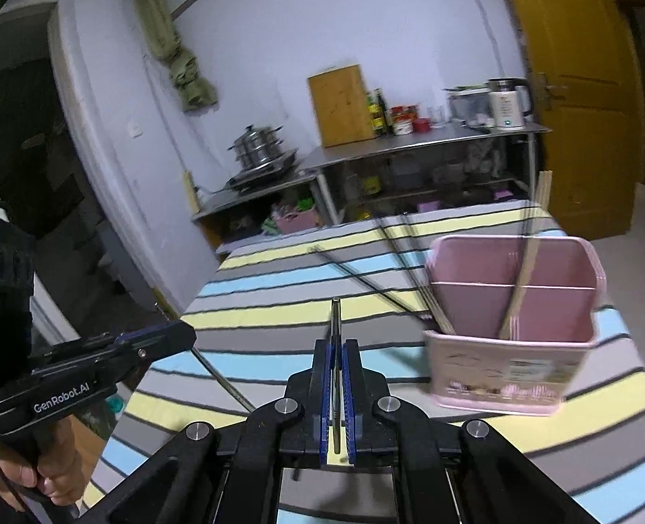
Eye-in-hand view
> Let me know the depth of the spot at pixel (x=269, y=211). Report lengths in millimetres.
Estimated at 1532 millimetres.
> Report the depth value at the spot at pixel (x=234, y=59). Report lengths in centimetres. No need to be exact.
The depth is 135 centimetres.
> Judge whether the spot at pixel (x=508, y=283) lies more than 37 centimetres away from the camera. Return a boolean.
false
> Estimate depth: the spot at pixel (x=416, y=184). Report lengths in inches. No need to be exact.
Estimated at 58 inches.
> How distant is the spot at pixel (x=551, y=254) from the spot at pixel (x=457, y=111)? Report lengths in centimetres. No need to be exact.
~142 centimetres
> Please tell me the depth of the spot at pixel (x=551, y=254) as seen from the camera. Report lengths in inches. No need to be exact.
Estimated at 8 inches.
